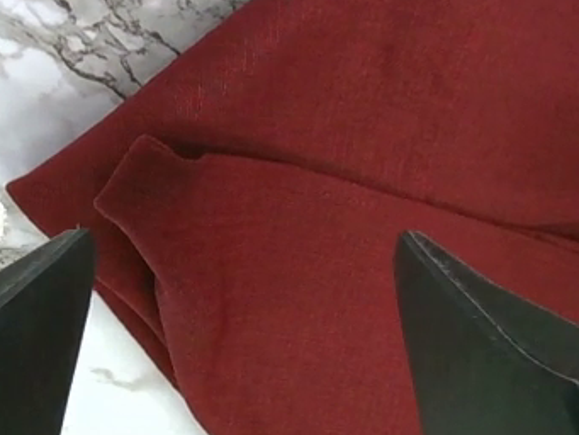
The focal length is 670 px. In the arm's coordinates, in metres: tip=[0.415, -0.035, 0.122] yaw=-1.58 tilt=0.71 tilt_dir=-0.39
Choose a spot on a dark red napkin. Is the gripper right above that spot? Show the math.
Dark red napkin: pixel (528, 68)
Spot straight below the gripper: (180, 167)
Error right in the image ≈ 0.146 m
Error up in the image ≈ 0.027 m
Image right, in the arm's axes = (cos(yaw), sin(yaw)) = (cos(-1.58), sin(-1.58)) = (-0.009, -1.000)
Image up, in the arm's axes = (-sin(yaw), cos(yaw)) = (1.000, -0.009)
Move = error right × image right + error up × image up = 0.146 × (-0.009, -1.000) + 0.027 × (1.000, -0.009) = (0.026, -0.146) m
New position = tip + move = (0.415, -0.035) + (0.026, -0.146) = (0.441, -0.181) m
Distance to move = √(0.026² + (-0.146)²) = 0.148 m
Lined up (within 0.02 m)? 0.148 ≥ 0.02, so no
